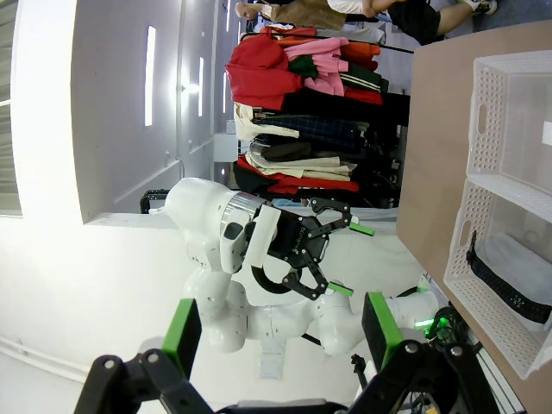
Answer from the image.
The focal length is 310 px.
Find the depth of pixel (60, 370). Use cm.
254 cm
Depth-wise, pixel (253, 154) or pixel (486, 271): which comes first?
pixel (486, 271)
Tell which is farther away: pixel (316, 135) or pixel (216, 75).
pixel (216, 75)
